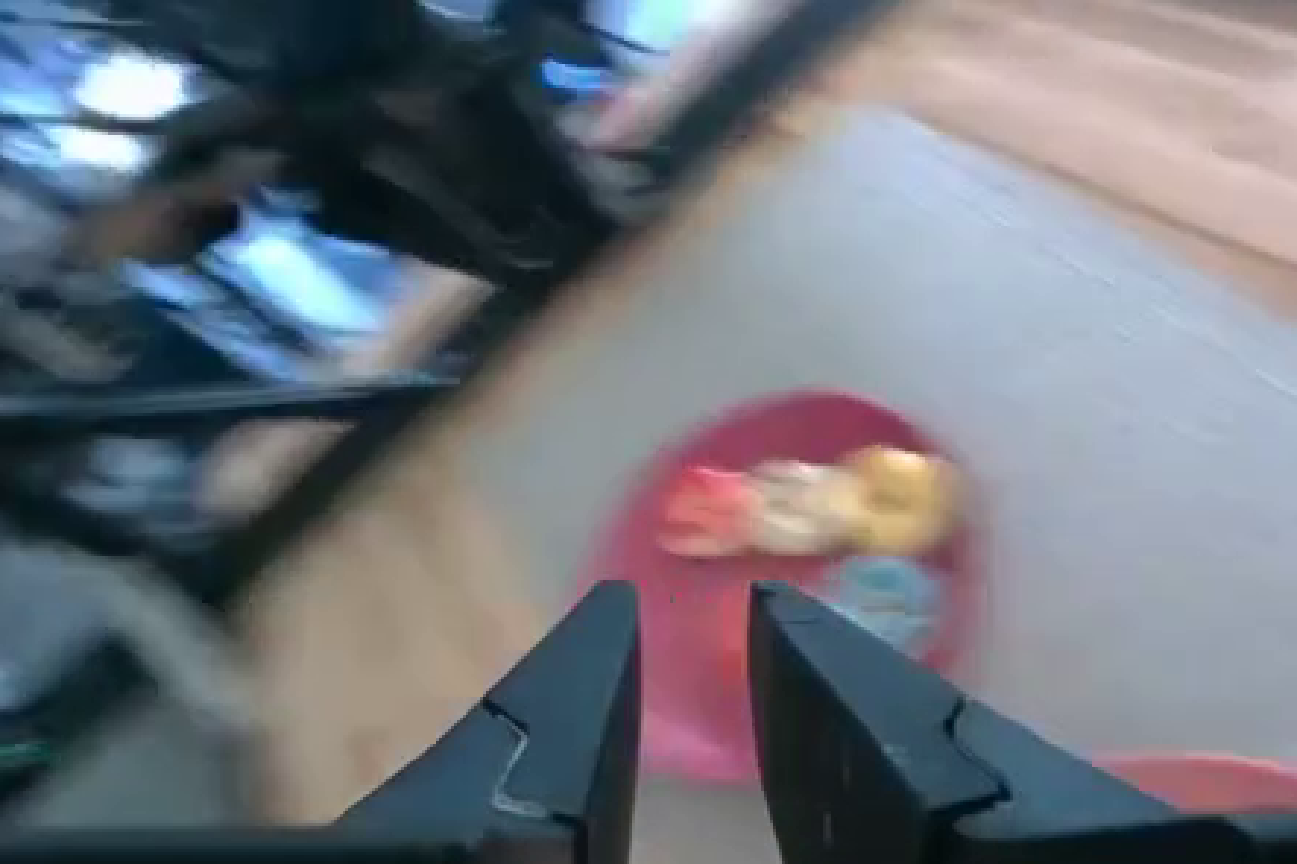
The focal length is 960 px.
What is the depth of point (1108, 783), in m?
0.063
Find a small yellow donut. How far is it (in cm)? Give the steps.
Location: (900, 516)
Edge pixels: (901, 449), (901, 555)
Span in pixels = 555 − 449 = 106 px
True span ≈ 4.7 cm
Distance from the camera = focal length × true span / span in pixels = 960 × 4.7 / 106 = 42.6 cm
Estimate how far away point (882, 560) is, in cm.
41.6
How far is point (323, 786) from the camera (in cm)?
54.1
